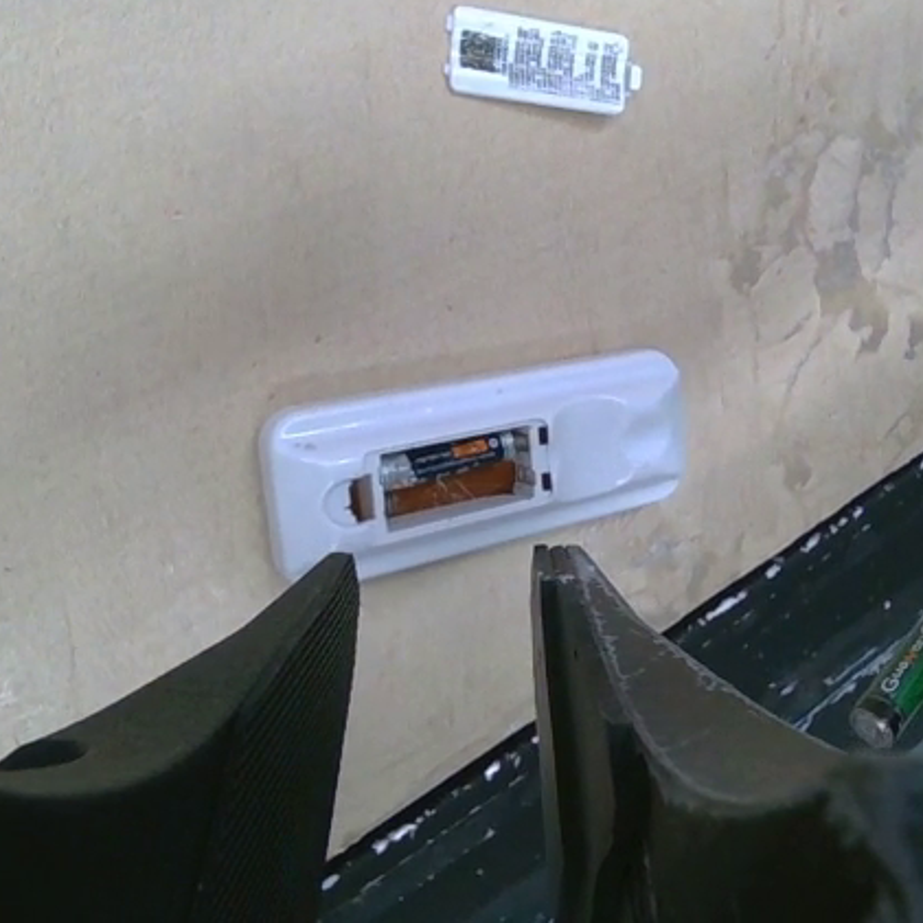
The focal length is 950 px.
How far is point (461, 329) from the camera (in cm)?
27.6
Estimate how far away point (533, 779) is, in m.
0.304
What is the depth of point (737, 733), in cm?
7.8
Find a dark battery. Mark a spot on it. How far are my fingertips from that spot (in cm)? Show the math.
Where the fingertips would meet: at (457, 560), depth ≈ 14.8 cm
Dark battery: at (470, 452), depth ≈ 26.1 cm
Forward = object depth − fingertip depth = 26.1 − 14.8 = 11.3 cm
Right of the fingertips ≈ -0.3 cm
Down from the fingertips ≈ -1.1 cm
Straight-line distance = √(forward² + right² + down²) = √(11.3² + (-0.3)² + (-1.1)²) = 11.4 cm
